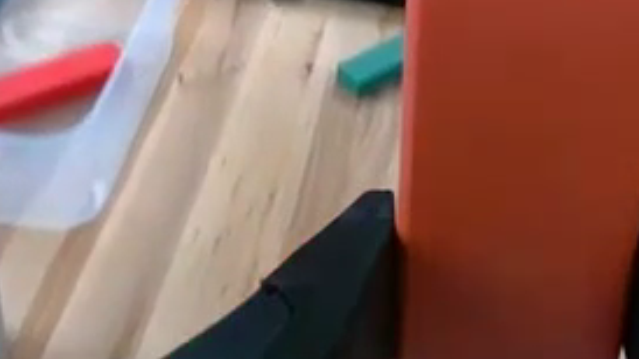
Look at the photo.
So how far away from us is the red block at column 530, row 138 in this picture? Measure in m.
=> about 0.083m
Tell which is farther away: the spot at pixel column 190, row 64 or the spot at pixel column 399, row 203.
=> the spot at pixel column 190, row 64
What's nearer the camera in this picture, the spot at pixel column 495, row 152 or the spot at pixel column 66, row 320?
=> the spot at pixel column 495, row 152
